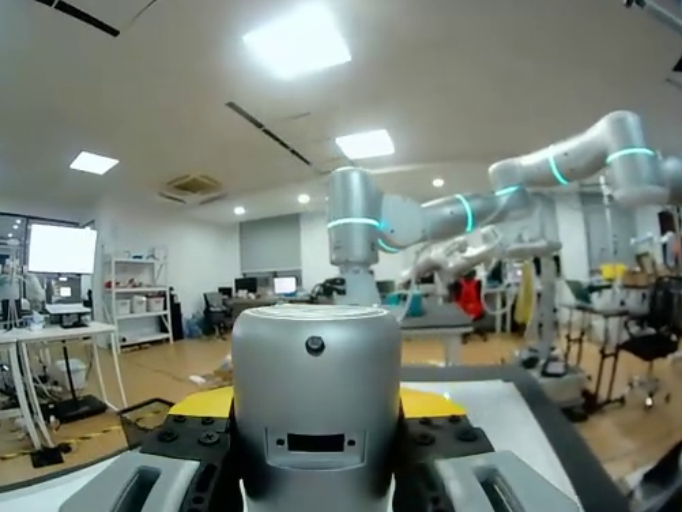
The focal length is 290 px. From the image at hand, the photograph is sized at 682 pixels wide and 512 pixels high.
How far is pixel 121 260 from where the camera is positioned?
3.57m

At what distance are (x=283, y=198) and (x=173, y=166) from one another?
210.0 cm

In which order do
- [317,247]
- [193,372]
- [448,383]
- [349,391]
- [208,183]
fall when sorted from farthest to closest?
[317,247] > [208,183] > [193,372] > [448,383] > [349,391]

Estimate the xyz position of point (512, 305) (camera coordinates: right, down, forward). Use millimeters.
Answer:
(2967, 822, 4294)

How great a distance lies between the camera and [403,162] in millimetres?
3857

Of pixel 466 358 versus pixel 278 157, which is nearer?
pixel 466 358

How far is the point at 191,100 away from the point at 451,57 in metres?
2.22

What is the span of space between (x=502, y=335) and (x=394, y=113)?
11.684 feet

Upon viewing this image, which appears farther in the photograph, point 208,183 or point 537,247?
point 208,183

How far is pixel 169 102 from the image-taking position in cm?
199.8

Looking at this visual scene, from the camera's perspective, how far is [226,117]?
2452 millimetres

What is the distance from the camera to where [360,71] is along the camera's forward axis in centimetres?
199.7

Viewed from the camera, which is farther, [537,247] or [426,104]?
[426,104]

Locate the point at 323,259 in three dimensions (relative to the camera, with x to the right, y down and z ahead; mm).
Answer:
(-325, 63, 5328)

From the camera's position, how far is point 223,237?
5.73 meters

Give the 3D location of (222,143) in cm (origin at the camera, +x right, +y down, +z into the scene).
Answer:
(-134.0, -130.8, 294.3)

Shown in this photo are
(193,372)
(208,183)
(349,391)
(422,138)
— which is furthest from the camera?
(208,183)

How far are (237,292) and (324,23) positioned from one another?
199.66 inches

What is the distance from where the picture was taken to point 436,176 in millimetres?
4192

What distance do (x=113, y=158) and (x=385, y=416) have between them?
4.00 metres

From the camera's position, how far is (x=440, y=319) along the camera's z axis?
67.11 inches

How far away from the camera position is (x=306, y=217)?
17.959 feet

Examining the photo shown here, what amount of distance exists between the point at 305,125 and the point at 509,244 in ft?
7.45
